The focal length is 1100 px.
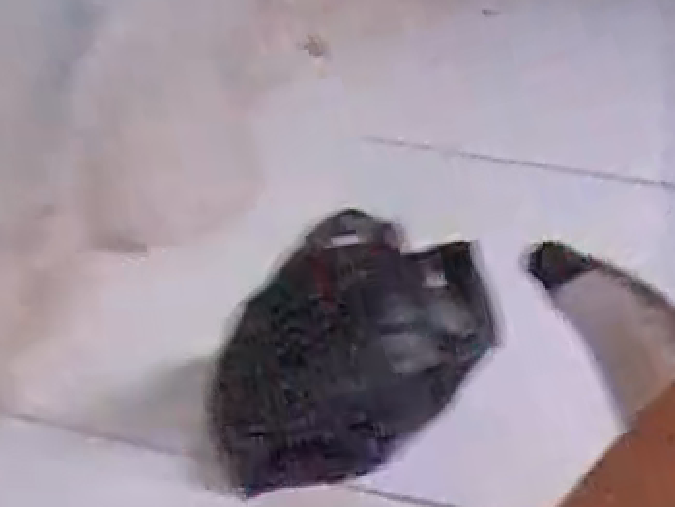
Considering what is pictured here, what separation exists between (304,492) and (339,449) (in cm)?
3.8

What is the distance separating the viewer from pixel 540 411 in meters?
0.769

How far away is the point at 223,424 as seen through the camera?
780 mm

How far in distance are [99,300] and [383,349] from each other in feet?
1.357

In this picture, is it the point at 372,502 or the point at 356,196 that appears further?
the point at 356,196

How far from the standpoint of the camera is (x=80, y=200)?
0.973 metres

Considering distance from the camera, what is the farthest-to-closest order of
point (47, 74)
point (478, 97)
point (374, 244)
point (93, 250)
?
point (478, 97), point (93, 250), point (47, 74), point (374, 244)

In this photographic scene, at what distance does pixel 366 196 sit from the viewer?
123.0 cm

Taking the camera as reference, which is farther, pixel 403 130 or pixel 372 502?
pixel 403 130

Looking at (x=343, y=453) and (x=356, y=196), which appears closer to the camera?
(x=343, y=453)

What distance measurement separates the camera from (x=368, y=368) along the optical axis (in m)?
0.751

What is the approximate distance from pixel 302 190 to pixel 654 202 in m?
0.391

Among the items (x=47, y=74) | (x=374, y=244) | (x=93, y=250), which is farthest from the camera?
(x=93, y=250)

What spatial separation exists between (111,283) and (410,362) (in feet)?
1.339

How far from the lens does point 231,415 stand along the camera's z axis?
0.778 m

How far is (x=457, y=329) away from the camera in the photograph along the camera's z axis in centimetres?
74.7

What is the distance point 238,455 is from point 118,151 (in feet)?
0.985

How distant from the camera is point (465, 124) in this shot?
3.784 feet

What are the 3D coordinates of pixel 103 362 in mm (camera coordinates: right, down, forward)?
(-228, 107, 1103)

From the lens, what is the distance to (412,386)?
2.485 feet

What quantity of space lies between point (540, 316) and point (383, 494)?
163mm

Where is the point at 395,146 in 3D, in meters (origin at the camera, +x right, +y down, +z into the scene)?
(0.062, -0.116, 1.182)

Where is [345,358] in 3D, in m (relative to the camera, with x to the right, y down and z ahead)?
(0.005, 0.071, 0.749)
